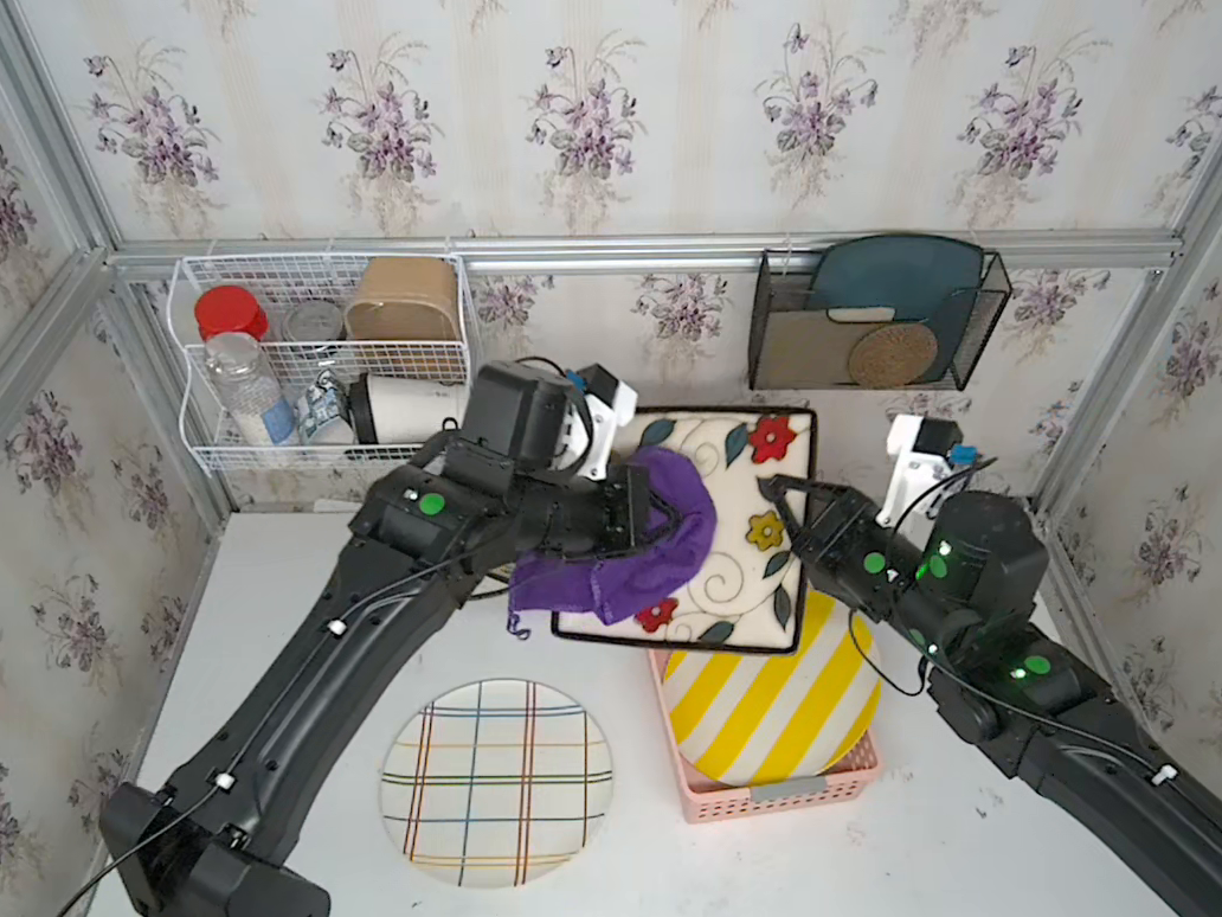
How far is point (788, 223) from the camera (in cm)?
97.5
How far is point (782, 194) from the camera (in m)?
0.955
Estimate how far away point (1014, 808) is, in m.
0.938
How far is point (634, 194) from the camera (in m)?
0.953
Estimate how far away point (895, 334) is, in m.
0.969
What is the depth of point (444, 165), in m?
0.925
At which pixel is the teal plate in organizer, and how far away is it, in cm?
(933, 282), 97.3 cm
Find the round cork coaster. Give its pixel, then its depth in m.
(887, 354), 0.987 m
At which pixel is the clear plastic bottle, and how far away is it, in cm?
(232, 359), 86.8 cm
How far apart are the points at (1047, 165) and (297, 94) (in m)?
0.782
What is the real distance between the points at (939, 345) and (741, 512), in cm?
42.9
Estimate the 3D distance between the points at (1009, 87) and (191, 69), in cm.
80.8
